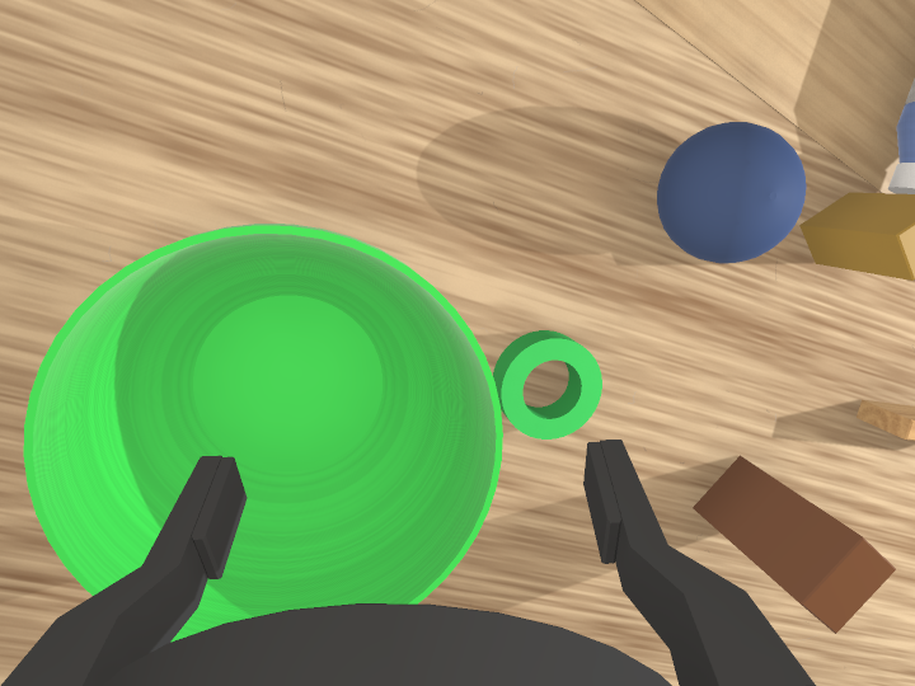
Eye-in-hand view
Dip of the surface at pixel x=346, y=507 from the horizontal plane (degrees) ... 54°
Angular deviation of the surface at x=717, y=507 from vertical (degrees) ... 0°
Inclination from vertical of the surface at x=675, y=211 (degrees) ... 12°
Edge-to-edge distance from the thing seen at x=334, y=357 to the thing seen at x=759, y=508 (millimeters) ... 162 millimetres
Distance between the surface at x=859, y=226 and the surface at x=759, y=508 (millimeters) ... 156 millimetres
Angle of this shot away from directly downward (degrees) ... 18°
